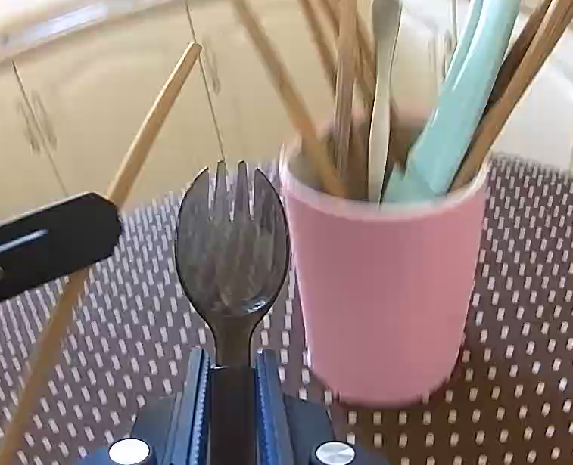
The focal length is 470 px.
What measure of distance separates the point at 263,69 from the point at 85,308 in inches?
38.78

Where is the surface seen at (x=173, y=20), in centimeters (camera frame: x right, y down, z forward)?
(-25.7, -51.0, 100.9)

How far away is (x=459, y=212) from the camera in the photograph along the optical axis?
0.18 meters

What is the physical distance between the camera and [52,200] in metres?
1.13

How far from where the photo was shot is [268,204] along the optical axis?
132 mm

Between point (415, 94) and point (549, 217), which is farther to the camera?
point (415, 94)

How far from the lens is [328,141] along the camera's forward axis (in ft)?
0.72

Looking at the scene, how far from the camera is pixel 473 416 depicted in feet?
0.68

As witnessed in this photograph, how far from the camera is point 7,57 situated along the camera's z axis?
895mm

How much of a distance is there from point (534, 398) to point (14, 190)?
121.5 cm

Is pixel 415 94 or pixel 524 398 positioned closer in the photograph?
pixel 524 398

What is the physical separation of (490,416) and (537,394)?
0.03m

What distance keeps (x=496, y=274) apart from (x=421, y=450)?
13.1cm

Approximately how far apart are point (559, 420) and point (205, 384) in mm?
190

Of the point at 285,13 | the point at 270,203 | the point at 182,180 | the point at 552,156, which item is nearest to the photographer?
the point at 270,203

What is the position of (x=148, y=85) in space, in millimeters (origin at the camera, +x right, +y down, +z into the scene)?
(-331, -364, 1072)

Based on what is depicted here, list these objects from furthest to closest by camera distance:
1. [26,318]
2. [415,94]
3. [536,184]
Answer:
[415,94] → [536,184] → [26,318]

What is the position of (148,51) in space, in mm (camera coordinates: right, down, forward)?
(-320, -439, 1026)

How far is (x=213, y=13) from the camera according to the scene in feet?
3.40

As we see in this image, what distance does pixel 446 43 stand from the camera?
0.82 metres

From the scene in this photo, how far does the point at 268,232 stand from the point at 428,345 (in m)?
0.12

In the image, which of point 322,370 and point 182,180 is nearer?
point 322,370

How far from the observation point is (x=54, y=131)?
3.395 feet
